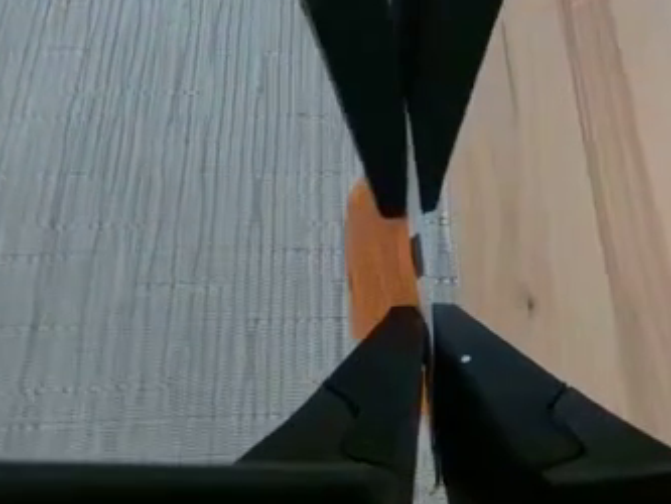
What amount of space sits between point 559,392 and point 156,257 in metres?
0.170

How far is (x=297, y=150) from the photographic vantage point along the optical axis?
23.9 centimetres

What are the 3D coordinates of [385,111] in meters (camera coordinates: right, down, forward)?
(0.008, -0.021, 0.098)

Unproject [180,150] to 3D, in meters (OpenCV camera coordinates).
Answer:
(-0.056, -0.037, 0.237)

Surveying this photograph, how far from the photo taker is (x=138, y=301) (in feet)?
0.704

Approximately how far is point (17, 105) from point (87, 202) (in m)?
0.050

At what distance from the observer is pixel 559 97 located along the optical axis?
0.253 metres

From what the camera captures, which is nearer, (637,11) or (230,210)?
(230,210)

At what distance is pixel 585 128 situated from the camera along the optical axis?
0.816ft

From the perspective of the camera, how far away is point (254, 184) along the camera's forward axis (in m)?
0.233

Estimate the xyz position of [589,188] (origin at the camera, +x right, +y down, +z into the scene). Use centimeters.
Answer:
(9.5, -2.4, 23.8)

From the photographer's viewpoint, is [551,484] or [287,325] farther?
[287,325]

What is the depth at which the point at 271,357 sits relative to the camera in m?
0.209

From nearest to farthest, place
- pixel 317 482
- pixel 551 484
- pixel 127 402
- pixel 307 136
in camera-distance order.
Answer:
pixel 317 482 < pixel 551 484 < pixel 127 402 < pixel 307 136

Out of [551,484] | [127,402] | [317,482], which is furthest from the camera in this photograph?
[127,402]

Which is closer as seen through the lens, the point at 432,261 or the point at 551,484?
the point at 551,484

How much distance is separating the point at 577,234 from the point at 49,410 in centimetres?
18.3

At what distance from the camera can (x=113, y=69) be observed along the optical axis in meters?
0.249

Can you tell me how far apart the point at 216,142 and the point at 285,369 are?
3.43 inches

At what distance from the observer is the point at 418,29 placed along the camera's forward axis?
0.311ft

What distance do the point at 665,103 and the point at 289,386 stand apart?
0.186 metres

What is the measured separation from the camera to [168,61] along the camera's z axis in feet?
0.826
